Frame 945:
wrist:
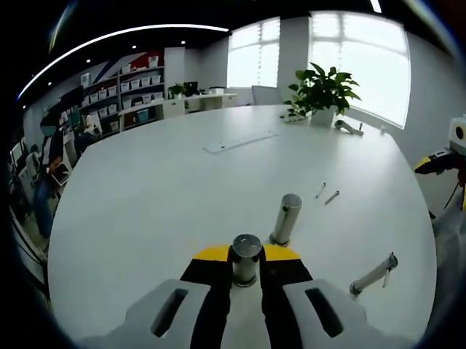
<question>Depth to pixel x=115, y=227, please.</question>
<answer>16.0 cm</answer>
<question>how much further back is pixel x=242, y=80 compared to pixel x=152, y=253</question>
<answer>326.1 cm</answer>
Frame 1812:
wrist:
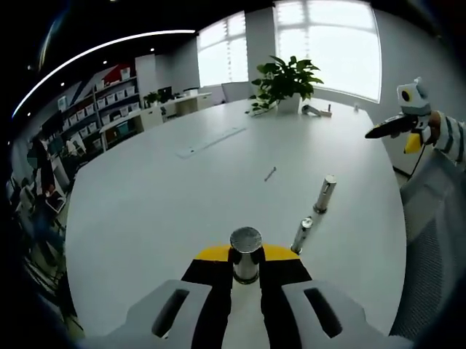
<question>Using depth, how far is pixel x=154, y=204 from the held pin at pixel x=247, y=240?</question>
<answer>25.7 cm</answer>
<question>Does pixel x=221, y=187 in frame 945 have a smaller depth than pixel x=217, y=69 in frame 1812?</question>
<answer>yes</answer>
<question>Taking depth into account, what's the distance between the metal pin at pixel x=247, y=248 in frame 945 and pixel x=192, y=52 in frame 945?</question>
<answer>627.8 cm</answer>
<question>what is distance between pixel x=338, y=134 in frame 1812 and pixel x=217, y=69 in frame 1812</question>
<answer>378.3 cm</answer>
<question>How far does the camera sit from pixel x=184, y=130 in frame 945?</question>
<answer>53.2 cm</answer>
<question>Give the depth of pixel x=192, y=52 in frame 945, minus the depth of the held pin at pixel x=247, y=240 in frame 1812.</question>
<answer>388.9 cm</answer>
